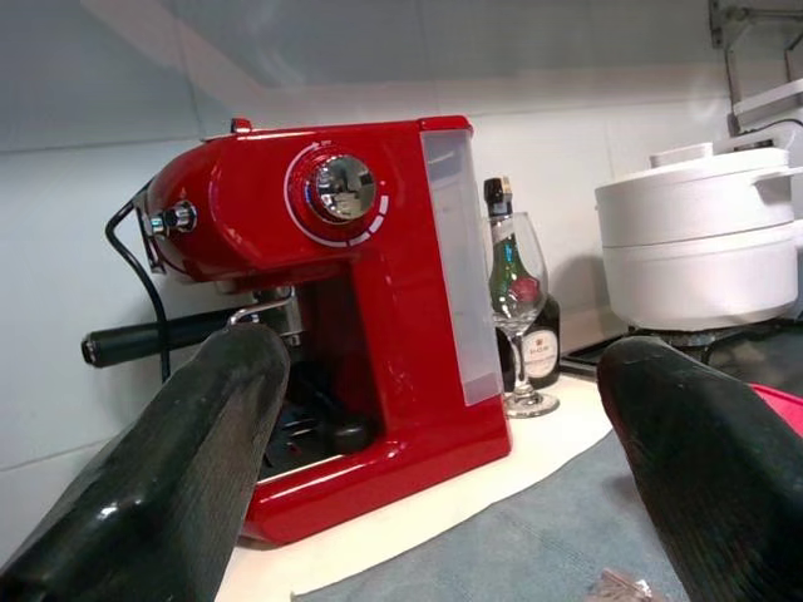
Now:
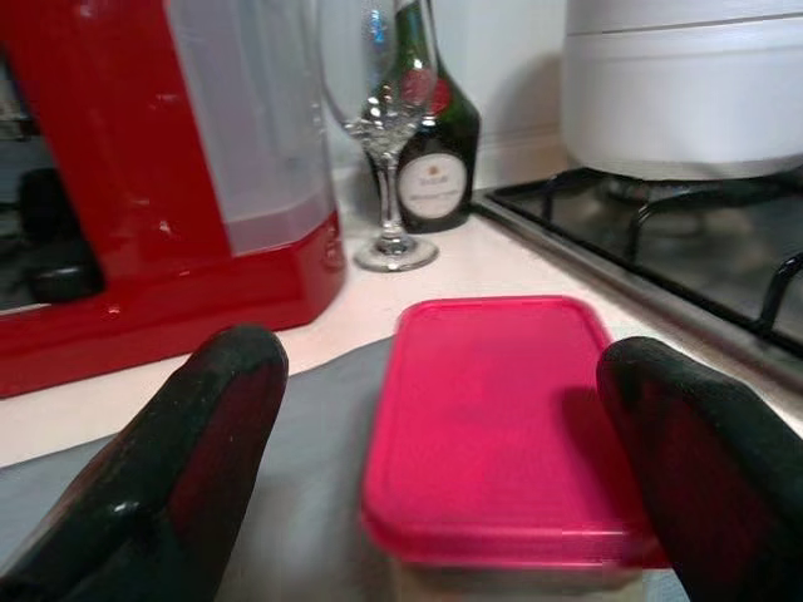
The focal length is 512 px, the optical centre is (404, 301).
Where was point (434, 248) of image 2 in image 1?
[555, 398]
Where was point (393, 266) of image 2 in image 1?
[534, 412]
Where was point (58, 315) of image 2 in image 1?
[355, 461]
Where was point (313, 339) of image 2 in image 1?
[520, 463]
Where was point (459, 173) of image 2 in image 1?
[554, 342]
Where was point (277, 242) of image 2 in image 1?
[489, 394]
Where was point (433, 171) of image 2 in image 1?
[539, 342]
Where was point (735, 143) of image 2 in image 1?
[746, 301]
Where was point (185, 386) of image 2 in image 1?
on the gripper
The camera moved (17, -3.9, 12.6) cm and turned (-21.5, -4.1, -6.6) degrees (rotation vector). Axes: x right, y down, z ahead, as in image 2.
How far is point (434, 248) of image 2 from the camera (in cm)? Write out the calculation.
Match in image 1: (555, 398)
Lens distortion: small
Corrected for the turn = (555, 398) rotated by (21.5, 4.1, 6.6) degrees = (594, 223)
Disparity in x = 594 - 434 = 160 px
Pixels from centre = 594 - 404 = 190 px
Depth = (focal length × move right - pixels from centre × move ahead) / disparity = (512 × 17 - 190 × 12.6) / 160 = (8704 - 2394) / 160 = 6310 / 160 = 39.4 cm
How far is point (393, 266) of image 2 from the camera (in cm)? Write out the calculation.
Match in image 1: (534, 412)
Lens distortion: small
Corrected for the turn = (534, 412) rotated by (21.5, 4.1, 6.6) degrees = (569, 235)
Disparity in x = 569 - 393 = 176 px
Pixels from centre = 569 - 404 = 165 px
Depth = (focal length × move right - pixels from centre × move ahead) / disparity = (512 × 17 - 165 × 12.6) / 176 = (8704 - 2079) / 176 = 6625 / 176 = 37.6 cm
